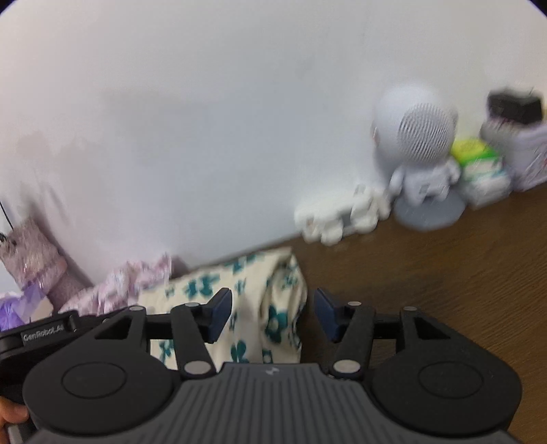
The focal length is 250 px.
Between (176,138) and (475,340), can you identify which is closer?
(475,340)

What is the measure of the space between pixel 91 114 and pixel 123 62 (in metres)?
0.090

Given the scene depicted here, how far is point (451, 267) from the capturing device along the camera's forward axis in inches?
6.30

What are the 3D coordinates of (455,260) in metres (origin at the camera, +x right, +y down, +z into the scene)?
(0.141, 0.022, 0.162)

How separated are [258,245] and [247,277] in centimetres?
14.8

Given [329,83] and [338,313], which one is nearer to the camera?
[338,313]

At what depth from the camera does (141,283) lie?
0.334 m

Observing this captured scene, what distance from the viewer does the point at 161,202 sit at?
0.316 m

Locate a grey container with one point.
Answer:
(527,157)

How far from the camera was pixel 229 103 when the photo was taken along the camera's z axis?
24.1cm

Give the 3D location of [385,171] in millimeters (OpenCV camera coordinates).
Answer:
(121, -67, 256)

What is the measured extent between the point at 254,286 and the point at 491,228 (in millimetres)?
203

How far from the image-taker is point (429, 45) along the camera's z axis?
6.78 inches

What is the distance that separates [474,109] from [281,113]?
222mm

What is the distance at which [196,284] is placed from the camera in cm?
19.6

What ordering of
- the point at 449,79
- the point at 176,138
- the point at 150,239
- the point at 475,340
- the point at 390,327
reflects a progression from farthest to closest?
the point at 150,239 > the point at 176,138 > the point at 449,79 > the point at 475,340 > the point at 390,327

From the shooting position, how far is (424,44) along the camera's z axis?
0.173 meters

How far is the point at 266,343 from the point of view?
13.7 centimetres
